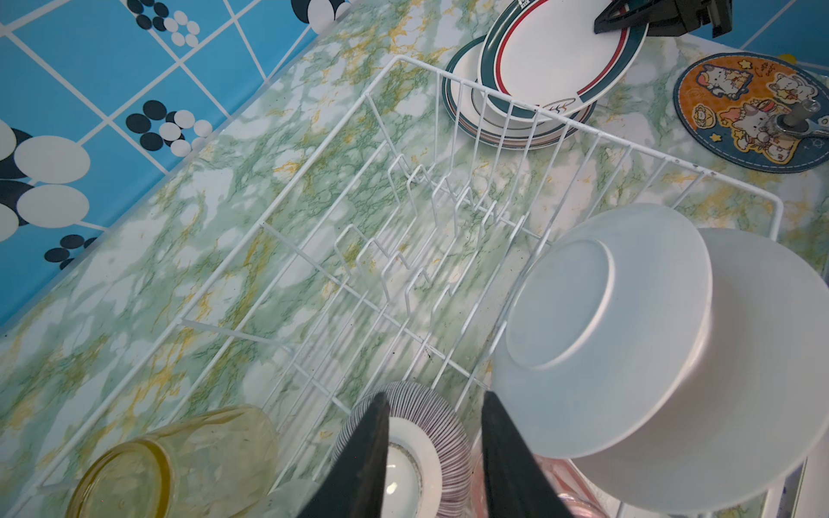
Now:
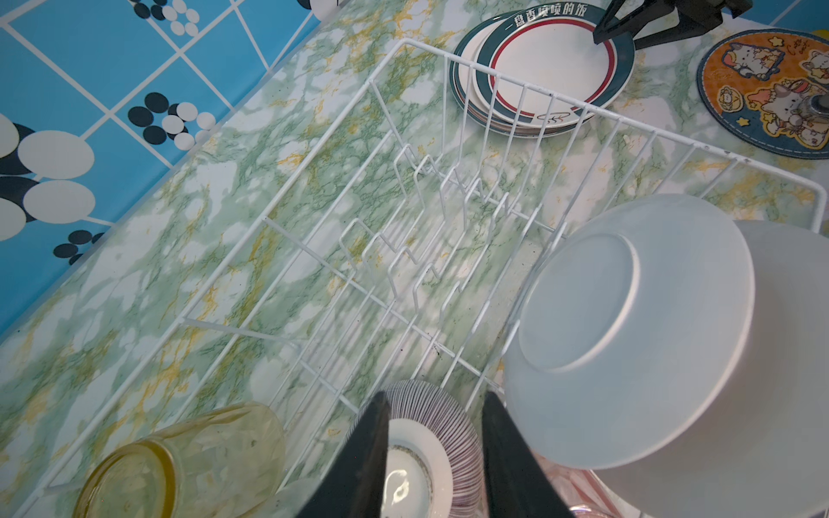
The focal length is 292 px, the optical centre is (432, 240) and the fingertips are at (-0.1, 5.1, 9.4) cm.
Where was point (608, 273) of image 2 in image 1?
[587, 277]
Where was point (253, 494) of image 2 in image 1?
[246, 494]
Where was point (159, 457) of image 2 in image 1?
[155, 455]
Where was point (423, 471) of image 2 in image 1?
[413, 466]
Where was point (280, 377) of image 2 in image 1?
[273, 380]
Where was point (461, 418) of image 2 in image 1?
[450, 417]
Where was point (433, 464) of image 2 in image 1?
[423, 460]
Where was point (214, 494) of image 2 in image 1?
[207, 493]
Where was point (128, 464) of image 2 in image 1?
[122, 463]
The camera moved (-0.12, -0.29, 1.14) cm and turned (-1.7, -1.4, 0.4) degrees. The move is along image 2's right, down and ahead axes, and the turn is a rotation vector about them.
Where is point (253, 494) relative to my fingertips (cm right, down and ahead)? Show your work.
Match in image 1: (246, 494)
Lens distortion: small
Corrected for the turn = (246, 494) rotated by (1.7, 1.4, -0.4) degrees = (262, 477)
Parallax in y = 477 - 494 = -17 px
Pixels from centre = 477 - 240 = 237 px
Depth = (focal length * move down - pixels from centre * move ahead) / parallax = (292 * (-0.29) - 237 * 1.14) / (-17) = (-84.68 - 270.18) / (-17) = -354.86 / (-17) = 20.9 cm
Right of the camera: about -12.9 cm
Down from the camera: about 17.1 cm
Offset = (right, down, depth) - fingertips = (-12.9, 17.1, 20.9) - (-0.1, 5.1, 9.4) = (-12.8, 12.0, 11.5) cm
Would closing now pinch that exact spot? no
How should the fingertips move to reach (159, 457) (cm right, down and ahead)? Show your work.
Match in image 1: (155, 455)
Lens distortion: small
Corrected for the turn = (155, 455) rotated by (1.7, 1.4, -0.4) degrees = (175, 439)
Parallax in y = 439 - 457 = -18 px
Pixels from centre = 439 - 240 = 199 px
Depth = (focal length * move down - pixels from centre * move ahead) / parallax = (292 * (-0.29) - 199 * 1.14) / (-18) = (-84.68 - 226.86) / (-18) = -311.54 / (-18) = 17.3 cm
Right of the camera: about -16.3 cm
Down from the camera: about 12.1 cm
Offset = (right, down, depth) - fingertips = (-16.3, 12.1, 17.3) - (-0.1, 5.1, 9.4) = (-16.2, 7.0, 7.9) cm
Would closing now pinch that exact spot? no
